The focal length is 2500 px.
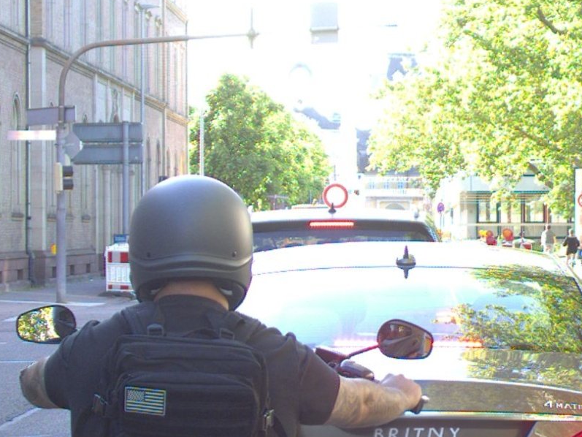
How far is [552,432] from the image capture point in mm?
7909

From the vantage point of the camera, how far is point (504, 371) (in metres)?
8.08

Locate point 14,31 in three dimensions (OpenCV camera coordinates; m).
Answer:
(-6.09, -4.10, 55.74)

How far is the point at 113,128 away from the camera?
65.1m

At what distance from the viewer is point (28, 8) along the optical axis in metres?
58.2

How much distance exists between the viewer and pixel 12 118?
55791 millimetres

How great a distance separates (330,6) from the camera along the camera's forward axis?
51950mm

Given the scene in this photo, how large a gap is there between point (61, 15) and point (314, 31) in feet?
36.3

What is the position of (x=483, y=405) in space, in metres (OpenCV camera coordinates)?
(0.61, 0.59, 7.92)

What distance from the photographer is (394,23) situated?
51.8 metres

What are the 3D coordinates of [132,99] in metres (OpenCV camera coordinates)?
(-4.68, -3.52, 74.57)

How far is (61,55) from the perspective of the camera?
61.1 meters

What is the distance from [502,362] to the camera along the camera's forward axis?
26.5 feet
